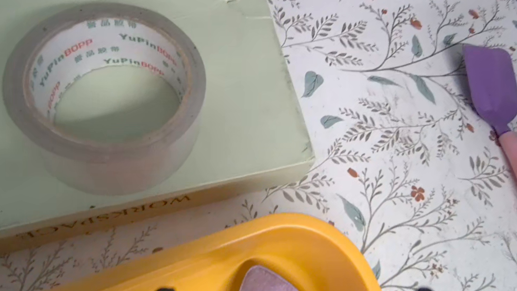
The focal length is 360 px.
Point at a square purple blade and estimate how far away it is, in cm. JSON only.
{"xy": [490, 64], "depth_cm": 39.6}
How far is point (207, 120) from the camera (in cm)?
24.3
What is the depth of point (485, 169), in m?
0.35
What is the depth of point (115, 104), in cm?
23.1
